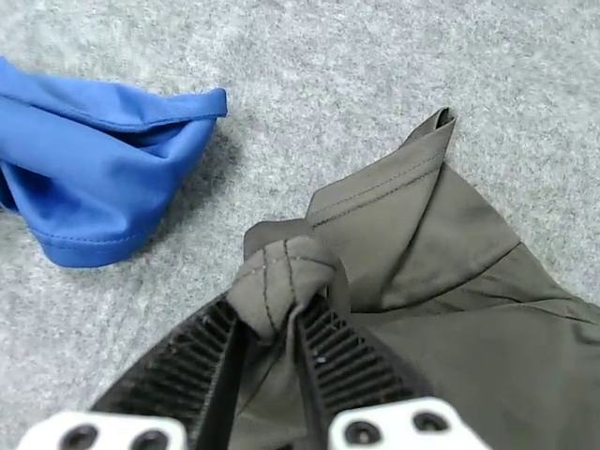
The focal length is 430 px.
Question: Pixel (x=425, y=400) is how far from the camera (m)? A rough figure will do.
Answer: Roughly 0.08 meters from the viewpoint.

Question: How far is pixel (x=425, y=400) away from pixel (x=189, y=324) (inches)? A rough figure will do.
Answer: About 2 inches.

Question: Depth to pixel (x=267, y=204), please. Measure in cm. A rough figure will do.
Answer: The camera is 22 centimeters from pixel (x=267, y=204).

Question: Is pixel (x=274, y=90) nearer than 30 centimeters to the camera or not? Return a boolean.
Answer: True

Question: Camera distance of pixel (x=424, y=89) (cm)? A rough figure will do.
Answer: It's about 25 centimeters away.

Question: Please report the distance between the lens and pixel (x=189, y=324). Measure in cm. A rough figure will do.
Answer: 11 centimeters, roughly.

